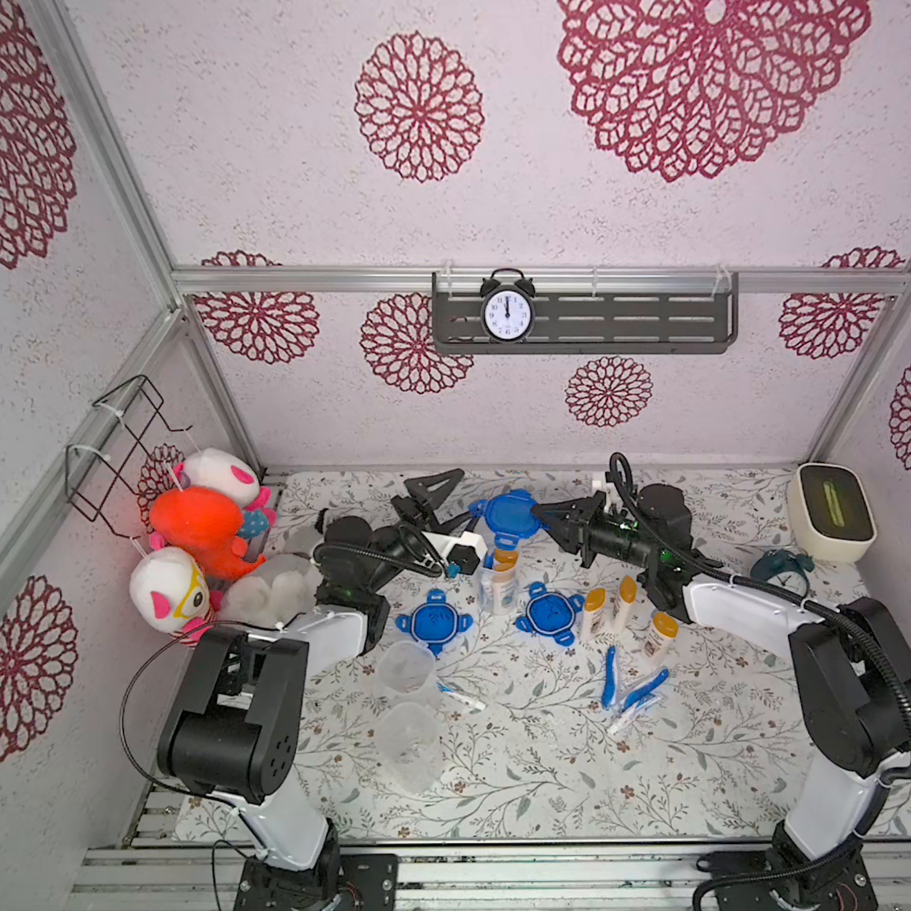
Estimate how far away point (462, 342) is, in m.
1.06
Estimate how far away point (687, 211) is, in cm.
88.7
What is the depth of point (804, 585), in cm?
99.9
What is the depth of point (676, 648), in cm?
98.0
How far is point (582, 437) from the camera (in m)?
1.24
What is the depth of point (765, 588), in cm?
60.7
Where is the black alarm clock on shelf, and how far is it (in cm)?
(508, 295), 91.0 cm
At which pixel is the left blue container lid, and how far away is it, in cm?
(436, 623), 101.2 cm
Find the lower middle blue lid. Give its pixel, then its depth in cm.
(552, 614), 102.0 cm
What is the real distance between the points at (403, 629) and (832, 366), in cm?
92.6
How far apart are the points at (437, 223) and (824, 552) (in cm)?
85.8
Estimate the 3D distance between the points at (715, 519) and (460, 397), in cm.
55.6
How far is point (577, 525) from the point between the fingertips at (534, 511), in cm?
9.9
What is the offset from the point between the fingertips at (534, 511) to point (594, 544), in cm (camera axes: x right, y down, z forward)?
8.0, 4.6, -6.2
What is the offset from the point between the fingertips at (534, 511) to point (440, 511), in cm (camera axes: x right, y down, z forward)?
-12.6, 0.2, -8.7
